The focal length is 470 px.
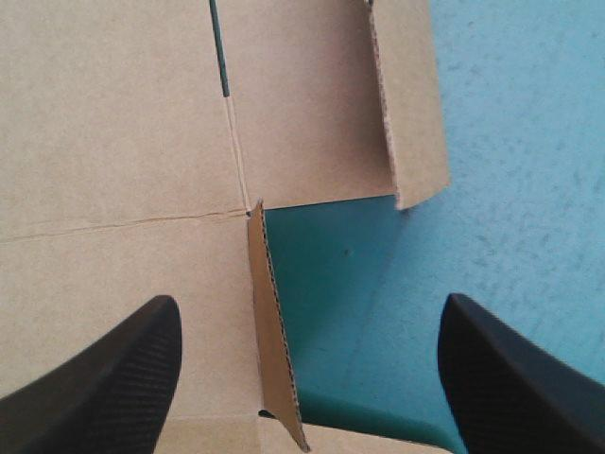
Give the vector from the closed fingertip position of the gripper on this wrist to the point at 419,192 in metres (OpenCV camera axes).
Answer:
(0.040, -0.037, 0.043)

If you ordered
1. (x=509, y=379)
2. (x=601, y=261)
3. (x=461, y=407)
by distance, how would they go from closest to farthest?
1. (x=509, y=379)
2. (x=461, y=407)
3. (x=601, y=261)

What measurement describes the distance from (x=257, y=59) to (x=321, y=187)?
0.074 meters

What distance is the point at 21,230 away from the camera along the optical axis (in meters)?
0.262

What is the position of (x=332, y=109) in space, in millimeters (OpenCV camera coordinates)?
(16, -49, 239)

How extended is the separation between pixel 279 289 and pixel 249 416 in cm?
6.8

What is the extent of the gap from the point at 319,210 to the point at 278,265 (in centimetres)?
3.6

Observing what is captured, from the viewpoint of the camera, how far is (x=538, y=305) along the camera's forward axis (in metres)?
0.233

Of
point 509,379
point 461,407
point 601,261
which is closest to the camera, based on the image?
point 509,379

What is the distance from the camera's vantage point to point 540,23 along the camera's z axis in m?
0.226

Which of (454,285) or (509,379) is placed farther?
(454,285)

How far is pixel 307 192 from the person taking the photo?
24.2 cm

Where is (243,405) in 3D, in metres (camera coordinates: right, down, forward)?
(-0.031, 0.106, 0.248)

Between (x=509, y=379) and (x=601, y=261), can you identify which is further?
(x=601, y=261)

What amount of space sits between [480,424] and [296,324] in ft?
0.512

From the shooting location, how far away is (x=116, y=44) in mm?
250

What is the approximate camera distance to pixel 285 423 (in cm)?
17.6

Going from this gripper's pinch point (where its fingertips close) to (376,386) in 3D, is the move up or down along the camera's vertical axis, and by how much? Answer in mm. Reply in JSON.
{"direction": "down", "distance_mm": 62}

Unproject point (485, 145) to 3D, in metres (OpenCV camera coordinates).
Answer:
(0.091, -0.030, 0.232)

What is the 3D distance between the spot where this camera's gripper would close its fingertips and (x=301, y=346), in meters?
0.132

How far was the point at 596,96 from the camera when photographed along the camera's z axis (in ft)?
0.738

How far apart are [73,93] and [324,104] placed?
13.6 cm

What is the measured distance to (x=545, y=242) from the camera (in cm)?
23.1

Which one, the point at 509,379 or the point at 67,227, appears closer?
the point at 509,379

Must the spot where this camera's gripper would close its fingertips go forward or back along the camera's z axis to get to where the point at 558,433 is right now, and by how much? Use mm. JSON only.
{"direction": "back", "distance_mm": 54}

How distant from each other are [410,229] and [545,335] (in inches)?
3.29

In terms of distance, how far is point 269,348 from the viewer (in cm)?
19.7
